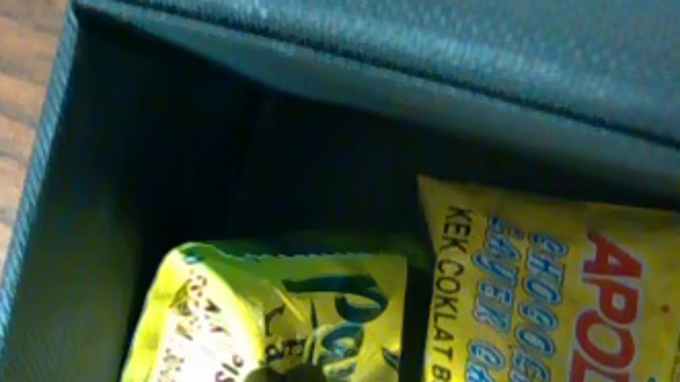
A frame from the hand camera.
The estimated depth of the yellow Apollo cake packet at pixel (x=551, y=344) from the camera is 11.1 cm.
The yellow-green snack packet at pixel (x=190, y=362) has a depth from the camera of 9.3 cm.
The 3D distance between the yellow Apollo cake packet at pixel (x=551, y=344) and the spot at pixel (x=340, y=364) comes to 3.5 cm.
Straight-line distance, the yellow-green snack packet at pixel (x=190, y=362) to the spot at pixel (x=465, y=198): 5.8 cm.
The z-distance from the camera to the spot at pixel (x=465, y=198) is 12.3 cm.
